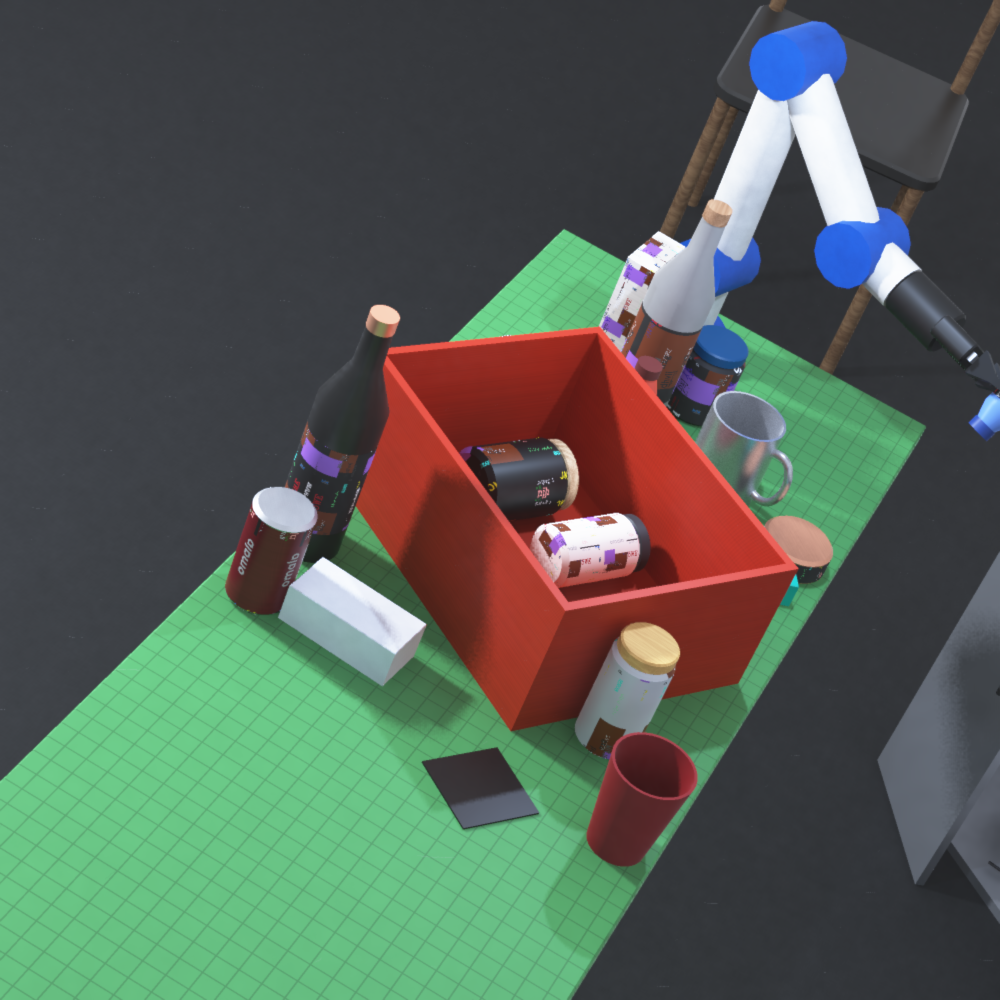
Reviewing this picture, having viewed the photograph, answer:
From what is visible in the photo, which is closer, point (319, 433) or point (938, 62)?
point (319, 433)

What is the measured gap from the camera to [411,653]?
2.546 metres

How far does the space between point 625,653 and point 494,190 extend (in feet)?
8.349

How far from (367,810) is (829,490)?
882 millimetres

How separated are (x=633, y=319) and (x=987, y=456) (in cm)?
191.3

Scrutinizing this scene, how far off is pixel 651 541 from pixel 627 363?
198 mm

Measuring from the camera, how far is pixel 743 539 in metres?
2.642

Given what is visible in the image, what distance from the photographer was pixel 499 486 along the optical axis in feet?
8.850

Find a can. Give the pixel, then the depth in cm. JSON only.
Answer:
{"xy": [802, 546], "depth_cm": 285.7}

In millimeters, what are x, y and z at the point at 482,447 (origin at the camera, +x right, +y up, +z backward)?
(-19, 57, -2722)

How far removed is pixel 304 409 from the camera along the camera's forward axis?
13.680 feet

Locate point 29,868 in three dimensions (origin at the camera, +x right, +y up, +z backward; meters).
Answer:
(-0.411, -0.322, -2.197)

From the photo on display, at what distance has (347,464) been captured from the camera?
2540mm

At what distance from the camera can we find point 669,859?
3.636m

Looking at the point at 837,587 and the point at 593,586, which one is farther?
the point at 837,587

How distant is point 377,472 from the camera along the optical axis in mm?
2671

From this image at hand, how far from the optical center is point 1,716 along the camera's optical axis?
343.7 centimetres

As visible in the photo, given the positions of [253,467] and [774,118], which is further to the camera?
[253,467]
